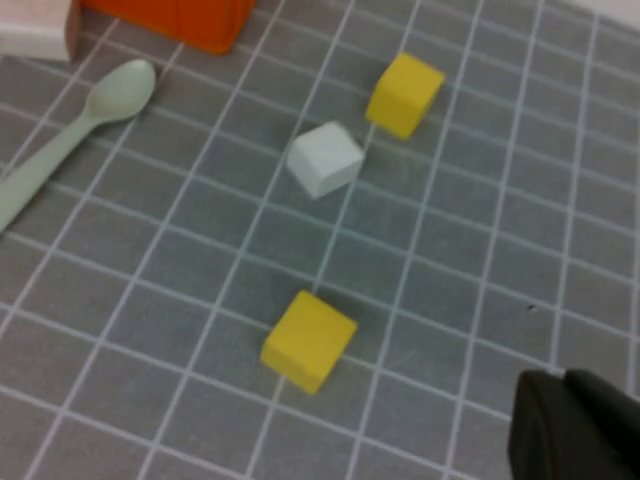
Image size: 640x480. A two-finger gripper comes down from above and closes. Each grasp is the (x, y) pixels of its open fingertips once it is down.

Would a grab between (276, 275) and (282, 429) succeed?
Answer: Yes

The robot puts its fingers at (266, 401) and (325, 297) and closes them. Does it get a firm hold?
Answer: Yes

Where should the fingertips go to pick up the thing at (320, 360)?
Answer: [[260, 321], [348, 379]]

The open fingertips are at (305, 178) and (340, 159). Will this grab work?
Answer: No

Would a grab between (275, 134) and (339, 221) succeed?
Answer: Yes

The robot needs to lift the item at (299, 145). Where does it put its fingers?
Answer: [[301, 128], [353, 207]]

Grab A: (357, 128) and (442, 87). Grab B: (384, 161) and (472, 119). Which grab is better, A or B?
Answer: A

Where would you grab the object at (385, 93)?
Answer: [[365, 85], [435, 126]]

